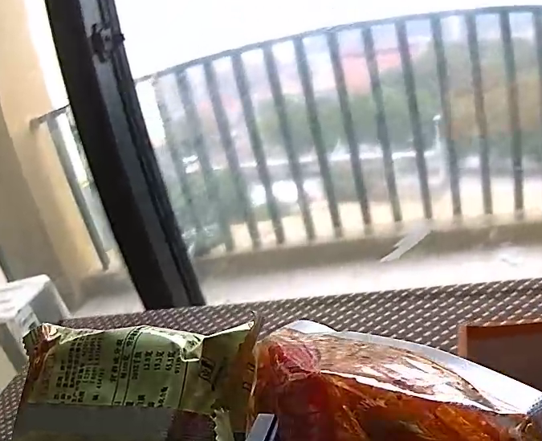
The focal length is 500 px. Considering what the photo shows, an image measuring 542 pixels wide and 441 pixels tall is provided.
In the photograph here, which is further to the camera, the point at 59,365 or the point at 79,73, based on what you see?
the point at 79,73

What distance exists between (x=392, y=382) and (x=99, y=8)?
0.723 meters

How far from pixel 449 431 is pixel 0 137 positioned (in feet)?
8.391

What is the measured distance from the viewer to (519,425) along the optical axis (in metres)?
0.073

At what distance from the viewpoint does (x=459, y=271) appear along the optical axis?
68.4 cm

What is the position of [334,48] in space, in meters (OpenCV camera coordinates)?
(0.075, -0.232, 0.638)

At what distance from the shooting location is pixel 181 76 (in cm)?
70.7

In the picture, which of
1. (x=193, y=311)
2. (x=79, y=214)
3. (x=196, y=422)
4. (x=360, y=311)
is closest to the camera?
(x=196, y=422)

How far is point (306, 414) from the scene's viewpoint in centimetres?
9.6

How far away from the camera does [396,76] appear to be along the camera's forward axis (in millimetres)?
632

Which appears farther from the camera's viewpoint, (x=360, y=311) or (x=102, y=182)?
(x=102, y=182)

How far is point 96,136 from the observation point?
2.301 feet

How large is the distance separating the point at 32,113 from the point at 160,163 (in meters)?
1.741

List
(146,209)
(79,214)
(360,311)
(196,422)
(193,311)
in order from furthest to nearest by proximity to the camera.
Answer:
1. (79,214)
2. (146,209)
3. (193,311)
4. (360,311)
5. (196,422)

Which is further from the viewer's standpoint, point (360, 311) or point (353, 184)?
point (353, 184)

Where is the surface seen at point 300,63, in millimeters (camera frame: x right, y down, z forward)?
(33, -215, 659)

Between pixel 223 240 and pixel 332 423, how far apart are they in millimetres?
722

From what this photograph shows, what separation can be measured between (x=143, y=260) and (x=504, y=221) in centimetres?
55.1

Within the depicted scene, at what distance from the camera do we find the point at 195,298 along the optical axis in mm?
840

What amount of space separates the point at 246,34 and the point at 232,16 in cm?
3.4

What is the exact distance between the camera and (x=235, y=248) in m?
0.810

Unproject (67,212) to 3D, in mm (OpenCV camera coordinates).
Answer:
(-1065, -76, 2447)

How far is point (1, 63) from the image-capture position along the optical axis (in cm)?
202.8
